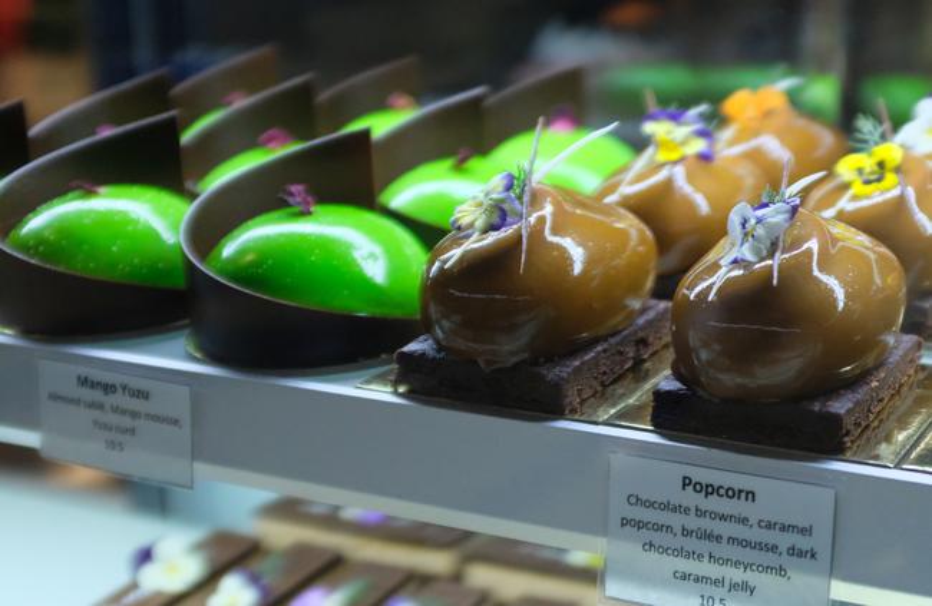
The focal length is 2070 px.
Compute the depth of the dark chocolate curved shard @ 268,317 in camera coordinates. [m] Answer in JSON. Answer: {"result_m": 0.598}
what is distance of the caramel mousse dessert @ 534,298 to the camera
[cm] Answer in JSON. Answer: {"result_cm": 55.9}
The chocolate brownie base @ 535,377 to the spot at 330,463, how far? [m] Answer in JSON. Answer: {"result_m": 0.067}
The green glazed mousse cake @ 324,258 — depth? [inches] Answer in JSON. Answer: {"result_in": 24.1}
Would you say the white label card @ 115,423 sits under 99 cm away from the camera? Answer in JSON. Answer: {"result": true}
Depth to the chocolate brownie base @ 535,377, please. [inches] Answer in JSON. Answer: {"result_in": 22.0}
